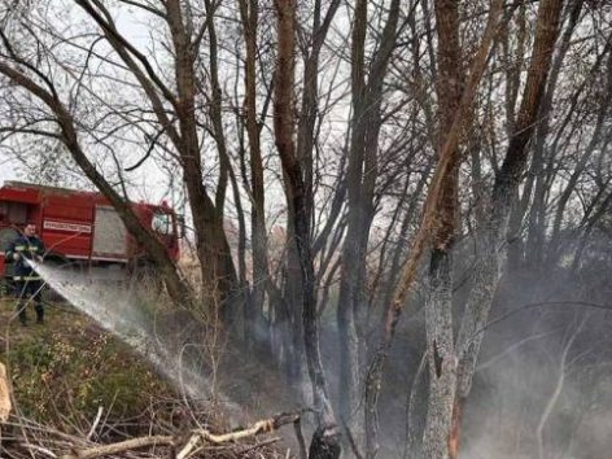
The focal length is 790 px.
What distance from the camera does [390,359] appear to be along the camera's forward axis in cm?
1174

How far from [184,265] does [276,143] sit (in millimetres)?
5584

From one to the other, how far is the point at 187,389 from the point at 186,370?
79cm

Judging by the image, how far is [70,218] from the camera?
16.0 meters

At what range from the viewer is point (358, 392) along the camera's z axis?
8.77 m

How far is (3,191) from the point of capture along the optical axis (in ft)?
49.0

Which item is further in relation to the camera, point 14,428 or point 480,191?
point 480,191

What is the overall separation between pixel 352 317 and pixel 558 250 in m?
3.59

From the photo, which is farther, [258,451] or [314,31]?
[314,31]

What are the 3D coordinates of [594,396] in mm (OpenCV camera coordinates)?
(4171, 2415, 11744)

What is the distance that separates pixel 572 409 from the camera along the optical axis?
11.6 meters

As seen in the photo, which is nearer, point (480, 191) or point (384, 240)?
point (480, 191)

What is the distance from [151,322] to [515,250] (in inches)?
200

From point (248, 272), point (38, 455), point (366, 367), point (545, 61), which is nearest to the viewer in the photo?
point (38, 455)

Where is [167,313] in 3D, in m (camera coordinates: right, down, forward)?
(-1.84, 1.12, 10.49)

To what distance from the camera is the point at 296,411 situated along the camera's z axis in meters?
6.23

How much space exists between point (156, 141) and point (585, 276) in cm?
626

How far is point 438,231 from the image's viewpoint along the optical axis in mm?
6671

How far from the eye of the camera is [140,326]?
10334mm

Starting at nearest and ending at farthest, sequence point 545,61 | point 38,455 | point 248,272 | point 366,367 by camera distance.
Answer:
point 38,455, point 545,61, point 366,367, point 248,272

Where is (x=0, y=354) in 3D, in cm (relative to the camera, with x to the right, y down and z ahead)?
(-353, 145, 896)

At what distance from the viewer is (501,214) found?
269 inches

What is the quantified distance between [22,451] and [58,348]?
4305mm
